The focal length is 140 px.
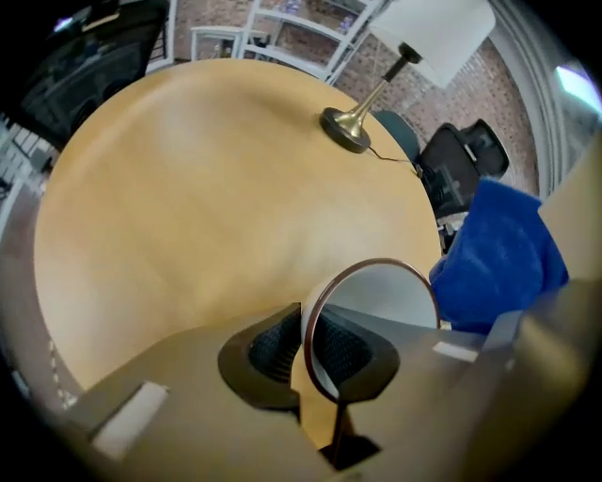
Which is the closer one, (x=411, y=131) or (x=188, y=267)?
(x=188, y=267)

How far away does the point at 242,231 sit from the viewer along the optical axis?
137 millimetres

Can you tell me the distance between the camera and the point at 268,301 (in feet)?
0.417

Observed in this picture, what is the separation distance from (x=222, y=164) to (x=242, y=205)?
6.3 centimetres

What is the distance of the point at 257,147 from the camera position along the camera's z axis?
0.575ft

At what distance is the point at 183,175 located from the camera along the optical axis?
124mm

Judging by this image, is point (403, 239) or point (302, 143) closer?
point (302, 143)

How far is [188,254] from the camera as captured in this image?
0.358 ft

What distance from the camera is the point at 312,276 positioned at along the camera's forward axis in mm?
154

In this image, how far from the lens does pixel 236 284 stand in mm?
120

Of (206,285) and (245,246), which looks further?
(245,246)

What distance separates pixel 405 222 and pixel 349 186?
17.3cm

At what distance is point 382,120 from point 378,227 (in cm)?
98.9

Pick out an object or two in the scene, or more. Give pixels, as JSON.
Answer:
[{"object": "mug", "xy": [380, 298]}]

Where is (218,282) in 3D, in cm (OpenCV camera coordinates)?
(-7.7, 4.2, 11.4)

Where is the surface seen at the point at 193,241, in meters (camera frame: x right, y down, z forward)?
(-0.104, 0.004, 0.114)

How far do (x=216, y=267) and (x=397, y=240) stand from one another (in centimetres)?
29.1

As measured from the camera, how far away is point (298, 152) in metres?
0.203
